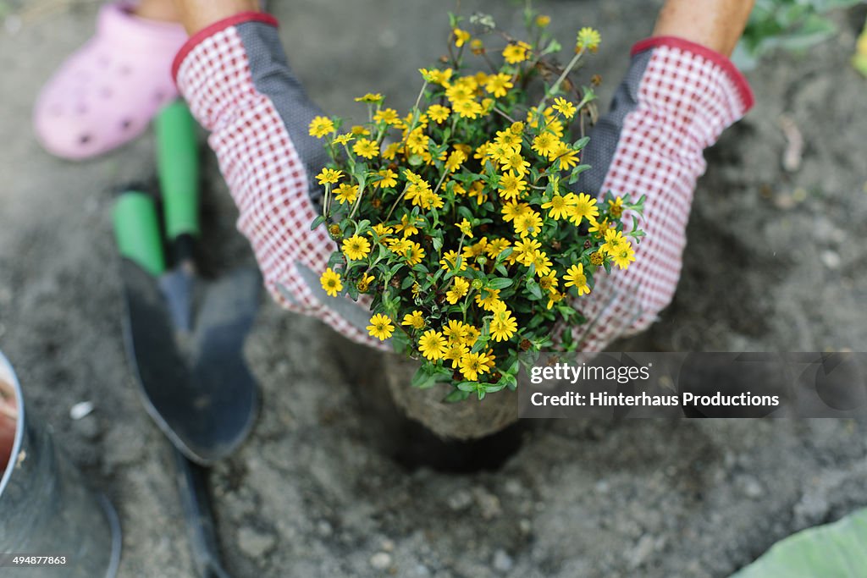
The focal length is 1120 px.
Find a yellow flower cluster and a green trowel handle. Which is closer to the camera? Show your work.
Yellow flower cluster: pixel (470, 212), depth: about 60.6 cm
Green trowel handle: pixel (178, 168), depth: about 89.6 cm
Depths: 60.6 < 89.6
Answer: yellow flower cluster
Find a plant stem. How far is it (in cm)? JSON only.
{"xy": [561, 79], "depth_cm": 63.0}
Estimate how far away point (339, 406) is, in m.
0.83
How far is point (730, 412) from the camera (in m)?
0.82
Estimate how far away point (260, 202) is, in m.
0.68
